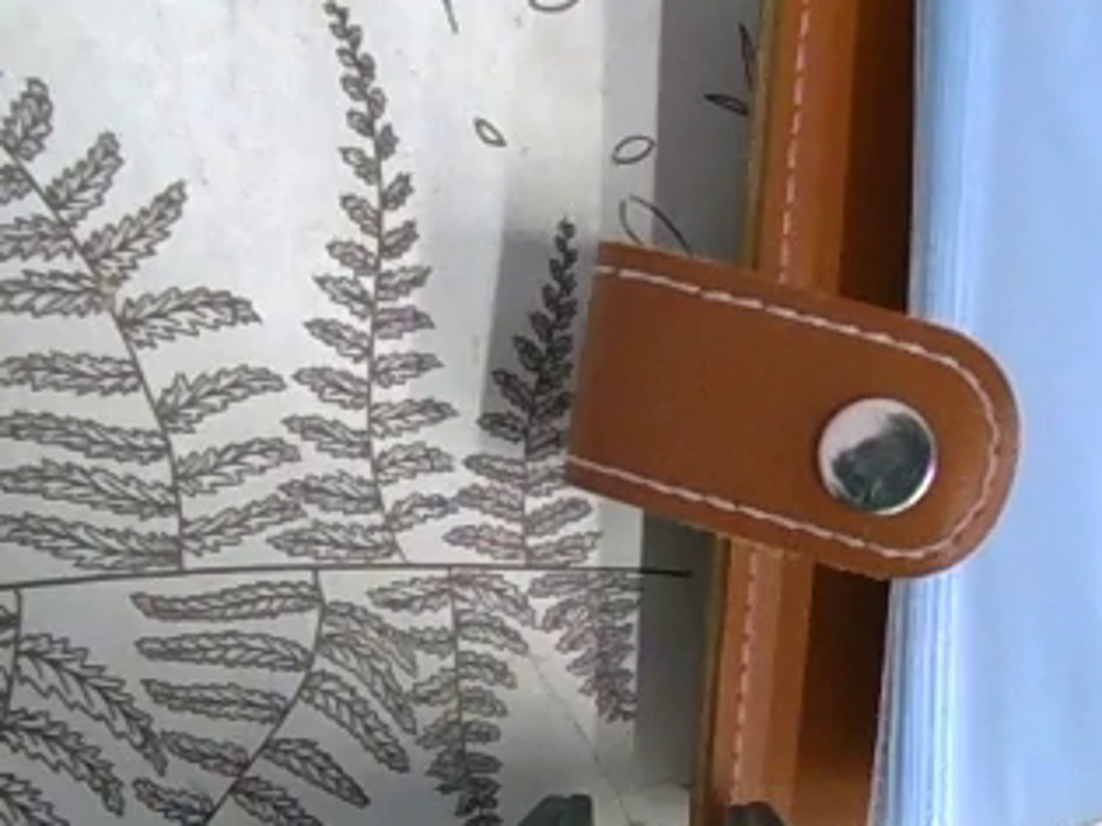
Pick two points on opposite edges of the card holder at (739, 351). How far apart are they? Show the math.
Real size ≈ 3.7 cm
Edge pixels: (587, 313), (1013, 399)
Apparent size = √((1013 − 587)² + (399 − 313)²) = 435 px
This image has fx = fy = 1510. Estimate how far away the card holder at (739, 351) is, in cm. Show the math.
Depth = focal length × real size ÷ apparent size = 1510 × 3.7 ÷ 435 = 12.8 cm
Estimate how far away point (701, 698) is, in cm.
15.4
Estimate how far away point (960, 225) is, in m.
0.142
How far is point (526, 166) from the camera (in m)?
0.140
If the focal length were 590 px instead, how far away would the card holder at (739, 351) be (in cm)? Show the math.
Depth = focal length × real size ÷ apparent size = 590 × 3.7 ÷ 435 = 5.0 cm
